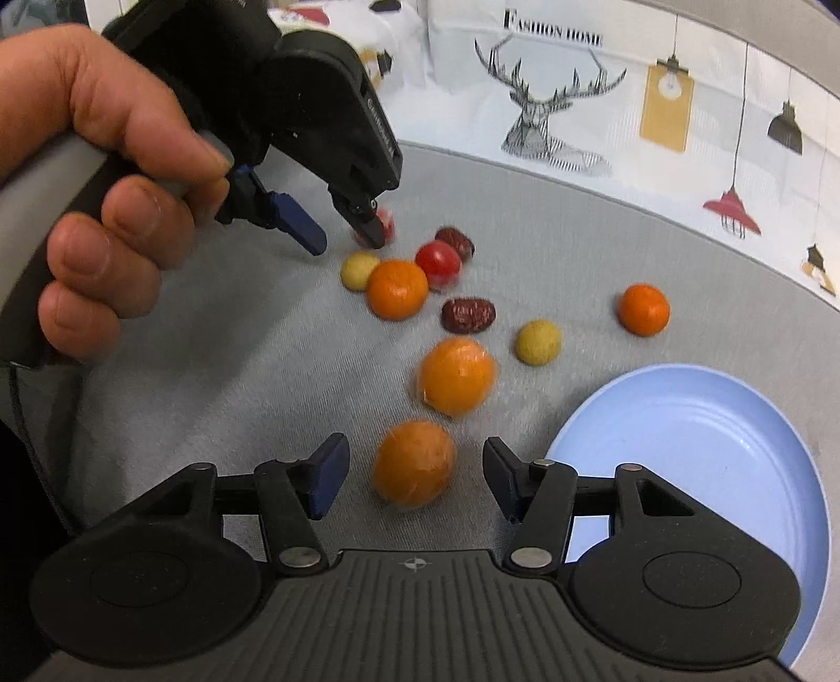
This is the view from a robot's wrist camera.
**Find the depth of the wrapped orange fruit @ column 457, row 375.
1) 189 millimetres
2) 131 millimetres**
1) 189 millimetres

**What's the grasp width for the wrapped orange fruit @ column 457, row 375?
1) 268 millimetres
2) 71 millimetres
3) 138 millimetres
4) 37 millimetres**
4) 37 millimetres

**What's the grasp width for the large matte orange fruit @ column 415, row 462?
1) 4 millimetres
2) 35 millimetres
3) 17 millimetres
4) 8 millimetres**
2) 35 millimetres

**Along the viewing direction, how far away is the round light blue plastic plate?
1) 281 millimetres
2) 165 millimetres
3) 477 millimetres**
2) 165 millimetres

